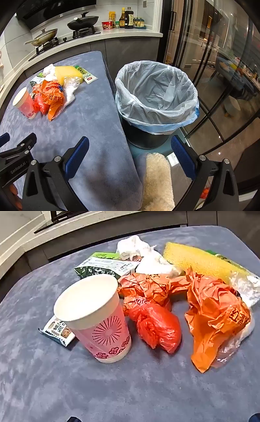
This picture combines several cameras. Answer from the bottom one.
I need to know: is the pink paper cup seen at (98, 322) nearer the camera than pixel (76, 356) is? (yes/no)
Yes.
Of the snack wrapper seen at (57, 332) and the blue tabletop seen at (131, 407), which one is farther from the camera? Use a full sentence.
Of the blue tabletop seen at (131, 407) and the snack wrapper seen at (57, 332), the more distant from the viewpoint is the snack wrapper.
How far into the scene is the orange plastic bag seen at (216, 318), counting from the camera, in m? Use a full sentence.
The camera sees the orange plastic bag seen at (216, 318) at a depth of 0.159 m.
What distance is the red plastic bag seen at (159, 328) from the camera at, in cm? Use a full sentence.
Looking through the camera, the red plastic bag seen at (159, 328) is about 20.7 cm away.
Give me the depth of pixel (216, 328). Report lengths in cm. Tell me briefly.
Pixel (216, 328) has a depth from the camera of 16.3 cm.
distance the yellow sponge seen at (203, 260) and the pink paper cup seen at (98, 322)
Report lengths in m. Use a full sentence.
The actual distance between the yellow sponge seen at (203, 260) and the pink paper cup seen at (98, 322) is close to 0.169 m.
